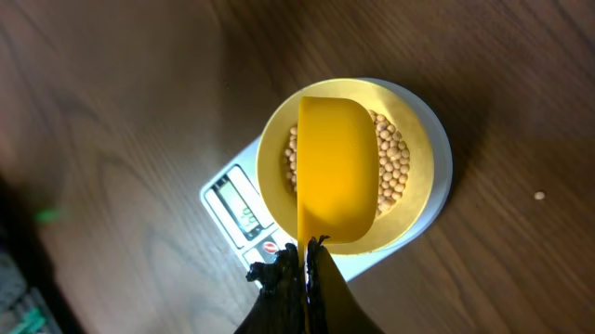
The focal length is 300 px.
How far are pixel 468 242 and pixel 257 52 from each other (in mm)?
263

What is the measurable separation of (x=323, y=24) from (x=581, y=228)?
0.273 m

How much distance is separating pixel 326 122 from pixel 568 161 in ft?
0.773

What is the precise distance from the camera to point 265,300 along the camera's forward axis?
6.6cm

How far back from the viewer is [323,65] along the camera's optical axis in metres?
0.288

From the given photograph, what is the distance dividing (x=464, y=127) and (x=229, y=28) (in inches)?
9.74

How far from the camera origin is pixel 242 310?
314 millimetres

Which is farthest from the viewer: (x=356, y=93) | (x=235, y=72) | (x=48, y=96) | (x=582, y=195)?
(x=48, y=96)

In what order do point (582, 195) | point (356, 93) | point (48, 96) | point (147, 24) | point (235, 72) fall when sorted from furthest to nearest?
point (48, 96)
point (147, 24)
point (235, 72)
point (582, 195)
point (356, 93)

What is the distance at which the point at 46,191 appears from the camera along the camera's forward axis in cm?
39.2

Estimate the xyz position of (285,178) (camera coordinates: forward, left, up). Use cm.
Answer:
(23.9, 0.7, -1.0)

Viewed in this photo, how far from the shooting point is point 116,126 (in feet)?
1.173

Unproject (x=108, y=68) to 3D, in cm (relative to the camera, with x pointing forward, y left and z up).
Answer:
(36.1, 22.5, 11.7)

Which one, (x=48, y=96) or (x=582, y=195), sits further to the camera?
(x=48, y=96)

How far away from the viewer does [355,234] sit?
10.8 centimetres

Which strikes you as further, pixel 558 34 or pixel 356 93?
pixel 558 34

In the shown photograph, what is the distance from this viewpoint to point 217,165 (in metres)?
0.320

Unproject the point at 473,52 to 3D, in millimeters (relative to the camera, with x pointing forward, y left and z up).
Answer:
(252, -151, 95)

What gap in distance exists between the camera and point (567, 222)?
0.770 ft

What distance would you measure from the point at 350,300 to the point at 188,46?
334mm

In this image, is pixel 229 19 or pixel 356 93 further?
pixel 229 19

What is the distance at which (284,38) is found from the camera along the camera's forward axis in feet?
0.978

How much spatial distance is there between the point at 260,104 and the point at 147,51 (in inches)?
6.16
